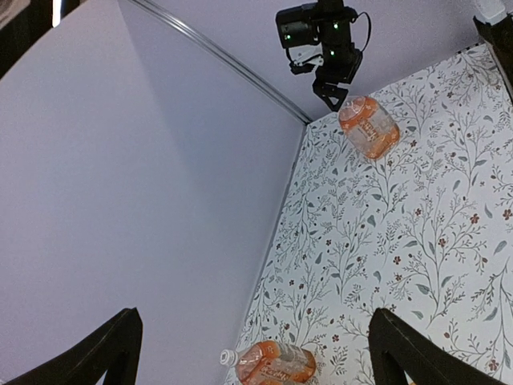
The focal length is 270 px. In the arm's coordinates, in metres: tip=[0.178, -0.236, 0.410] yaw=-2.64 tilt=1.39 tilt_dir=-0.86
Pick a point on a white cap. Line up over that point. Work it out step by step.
White cap: pixel (228, 358)
Going straight down, the gripper lands at: (461, 359)
Error right in the picture ≈ -0.321 m
Error up in the picture ≈ 0.077 m
Picture right, in the arm's axes = (cos(yaw), sin(yaw)) = (cos(-2.64), sin(-2.64)) = (-0.877, -0.481)
Picture up, in the arm's axes = (-sin(yaw), cos(yaw)) = (0.481, -0.877)
Move = error right * picture right + error up * picture up = -0.321 * (-0.877, -0.481) + 0.077 * (0.481, -0.877) = (0.319, 0.087) m
Target = tip + move = (0.178, -0.236) + (0.319, 0.087) = (0.497, -0.149) m
Length of the move = sqrt(0.319^2 + 0.087^2) = 0.331 m
Lined up to begin with (within 0.02 m)? 0.331 >= 0.02, so no
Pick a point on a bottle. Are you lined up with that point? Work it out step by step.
Bottle: pixel (271, 362)
Going straight down, the gripper lands at: (461, 359)
Error right in the picture ≈ -0.293 m
Error up in the picture ≈ 0.075 m
Picture right, in the arm's axes = (cos(yaw), sin(yaw)) = (cos(-2.64), sin(-2.64)) = (-0.877, -0.481)
Picture up, in the arm's axes = (-sin(yaw), cos(yaw)) = (0.481, -0.877)
Move = error right * picture right + error up * picture up = -0.293 * (-0.877, -0.481) + 0.075 * (0.481, -0.877) = (0.293, 0.075) m
Target = tip + move = (0.178, -0.236) + (0.293, 0.075) = (0.471, -0.161) m
Length of the move = sqrt(0.293^2 + 0.075^2) = 0.302 m
Lined up (within 0.02 m)? 0.302 >= 0.02, so no
